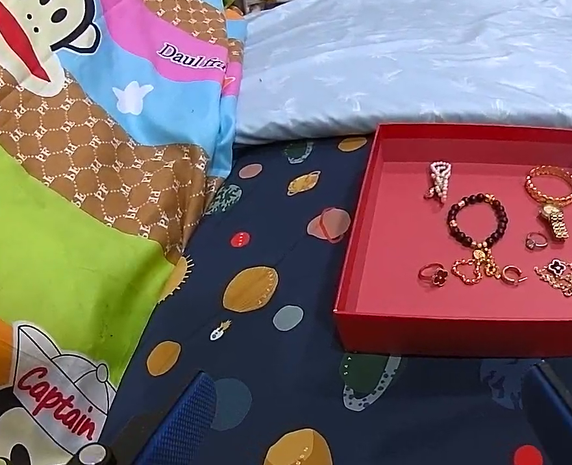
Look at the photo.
What depth would a depth sensor at the camera report for the red tray seen at (505, 333)?
A. 62 cm B. 21 cm C. 36 cm
B.

Which sits closer to the camera, the planet-print cloth seen at (365, 456) or pixel (451, 147), in this frame?
A. the planet-print cloth seen at (365, 456) B. pixel (451, 147)
A.

Please give distance of the red tray seen at (505, 333) from the planet-print cloth seen at (365, 456).
A. 12 cm B. 7 cm
A.

Camera distance of pixel (310, 377)?
A. 40 cm B. 60 cm C. 27 cm D. 89 cm
C.

please estimate depth for pixel (46, 413)
A. 25 cm B. 14 cm
A.

At what distance from the camera does pixel (548, 400) appear?
A. 8 cm B. 4 cm
A.

Which of these is closer to the viewer: pixel (82, 167) or pixel (484, 373)?
A. pixel (82, 167) B. pixel (484, 373)
B.

Can you estimate how far pixel (484, 373) is from pixel (310, 377)?
A. 6 cm B. 12 cm C. 2 cm D. 3 cm
B.

